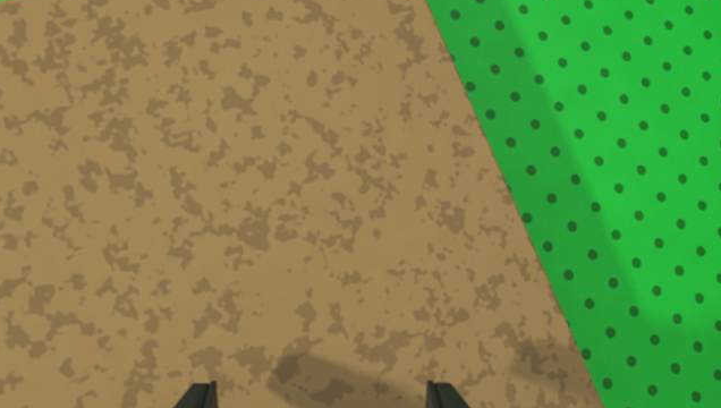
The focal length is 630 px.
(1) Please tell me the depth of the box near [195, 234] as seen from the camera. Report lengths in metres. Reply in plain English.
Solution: It's 0.130m away.
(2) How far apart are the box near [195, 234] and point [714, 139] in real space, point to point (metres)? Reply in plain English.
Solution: Best guess: 0.158m.
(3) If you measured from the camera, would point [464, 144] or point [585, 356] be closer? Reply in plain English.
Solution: It looks like point [464, 144] is nearer.
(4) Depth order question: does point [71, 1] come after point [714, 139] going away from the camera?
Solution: no
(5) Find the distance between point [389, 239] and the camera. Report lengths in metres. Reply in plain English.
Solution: Roughly 0.140m.
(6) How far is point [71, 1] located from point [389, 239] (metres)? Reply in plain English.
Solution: ~0.085m
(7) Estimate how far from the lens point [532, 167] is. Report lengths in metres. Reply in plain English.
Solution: Estimated at 0.180m.
